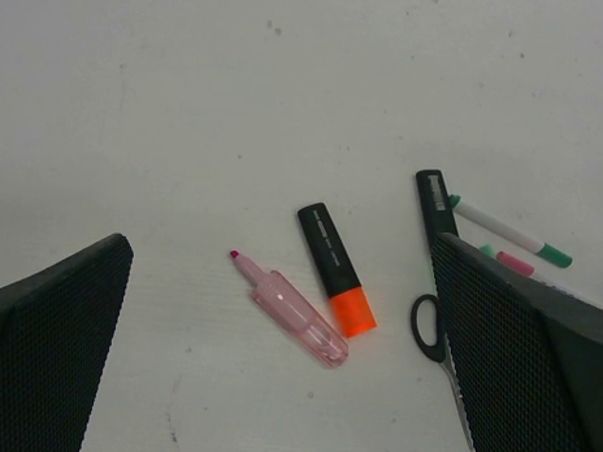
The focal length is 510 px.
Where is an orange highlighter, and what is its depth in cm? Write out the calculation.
Pixel: (345, 295)
Edges: (309, 205), (360, 333)
Apparent size = √((360 - 309)² + (333 - 205)²) = 138 px
Real size ≈ 10.4 cm
Distance = focal length × real size / apparent size = 510 × 10.4 / 138 = 38.4 cm
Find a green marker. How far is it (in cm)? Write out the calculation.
Pixel: (542, 250)
Edges: (449, 200), (570, 264)
Apparent size = √((570 - 449)² + (264 - 200)²) = 137 px
Real size ≈ 12.2 cm
Distance = focal length × real size / apparent size = 510 × 12.2 / 137 = 45.4 cm
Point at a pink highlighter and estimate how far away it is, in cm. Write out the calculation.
Pixel: (276, 295)
Edges: (231, 251), (342, 362)
Apparent size = √((342 - 231)² + (362 - 251)²) = 157 px
Real size ≈ 11.5 cm
Distance = focal length × real size / apparent size = 510 × 11.5 / 157 = 37.4 cm
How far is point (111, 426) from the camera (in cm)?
32.6
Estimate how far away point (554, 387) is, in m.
0.078
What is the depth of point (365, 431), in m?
0.361
